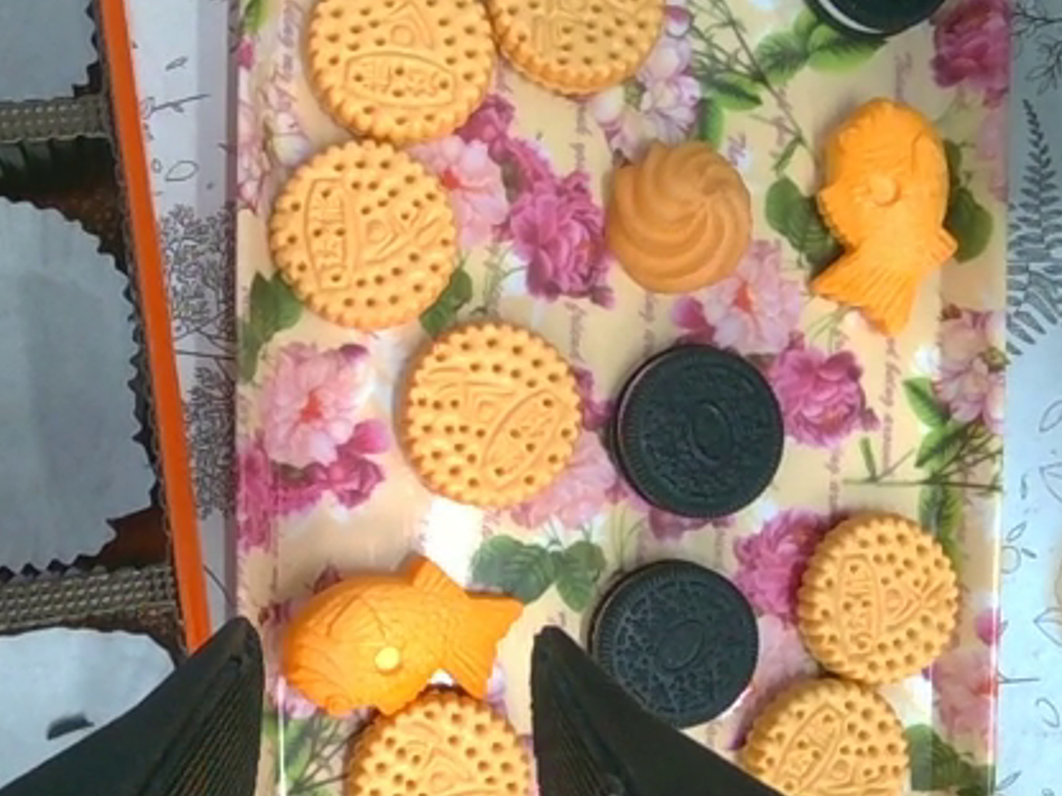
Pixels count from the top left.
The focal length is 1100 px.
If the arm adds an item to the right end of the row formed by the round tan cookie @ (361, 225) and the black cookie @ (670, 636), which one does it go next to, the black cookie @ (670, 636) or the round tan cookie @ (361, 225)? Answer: the black cookie
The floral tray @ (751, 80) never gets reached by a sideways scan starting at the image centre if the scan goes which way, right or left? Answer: left
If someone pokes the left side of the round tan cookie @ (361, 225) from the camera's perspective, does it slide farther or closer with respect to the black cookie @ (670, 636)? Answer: closer
